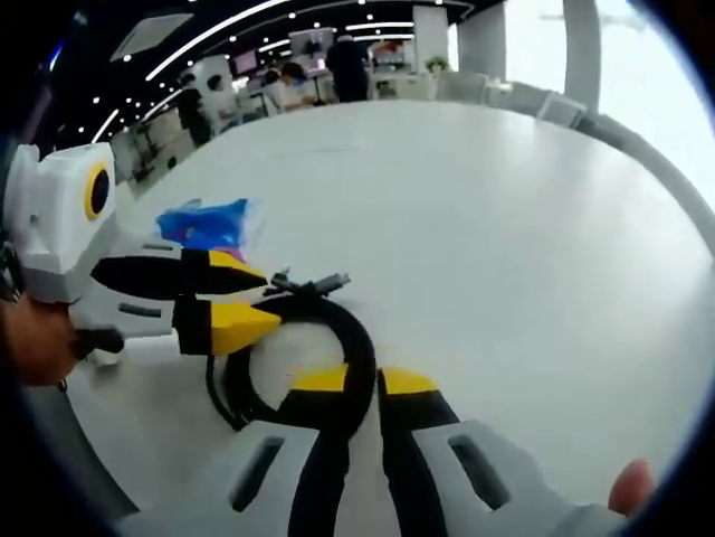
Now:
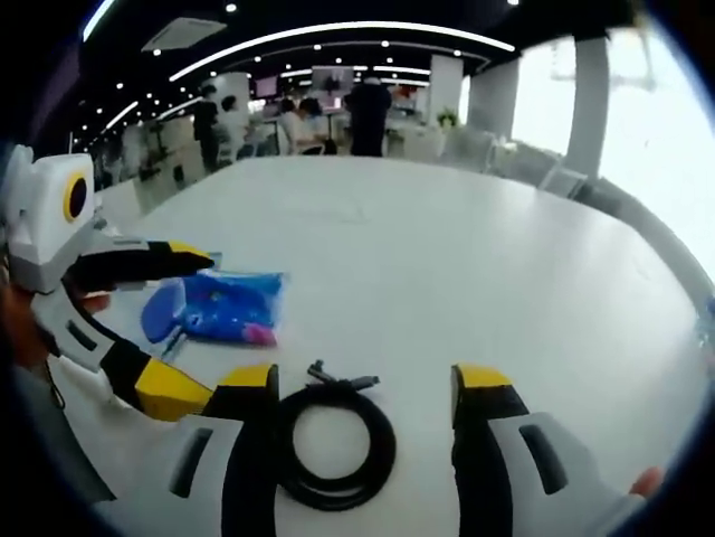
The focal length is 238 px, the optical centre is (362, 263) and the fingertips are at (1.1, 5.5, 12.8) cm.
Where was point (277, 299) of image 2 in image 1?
[244, 218]
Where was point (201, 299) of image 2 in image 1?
[178, 237]
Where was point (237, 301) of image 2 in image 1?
[209, 231]
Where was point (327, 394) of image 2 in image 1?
[293, 307]
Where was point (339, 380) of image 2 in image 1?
[302, 285]
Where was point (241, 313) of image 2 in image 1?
[212, 240]
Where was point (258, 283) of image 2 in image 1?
[226, 207]
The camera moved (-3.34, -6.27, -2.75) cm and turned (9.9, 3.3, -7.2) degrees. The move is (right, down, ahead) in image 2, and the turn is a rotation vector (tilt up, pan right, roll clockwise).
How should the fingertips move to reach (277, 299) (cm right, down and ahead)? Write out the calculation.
Same point in image 1: (244, 218)
Lens distortion: too large to triangulate
Depth ≈ 23.9 cm
Right of the camera ≈ -9.1 cm
Down from the camera ≈ 3.9 cm
Offset = (right, down, depth) - fingertips = (-9.1, 3.9, 23.9) - (1.1, 5.5, 12.8) = (-10.2, -1.6, 11.1) cm
Would closing now pinch that exact spot? no
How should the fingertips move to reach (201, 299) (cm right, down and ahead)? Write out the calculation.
Same point in image 1: (178, 237)
Lens distortion: too large to triangulate
Depth ≈ 23.4 cm
Right of the camera ≈ -19.2 cm
Down from the camera ≈ 4.3 cm
Offset = (right, down, depth) - fingertips = (-19.2, 4.3, 23.4) - (1.1, 5.5, 12.8) = (-20.3, -1.2, 10.6) cm
Would closing now pinch that exact spot? no
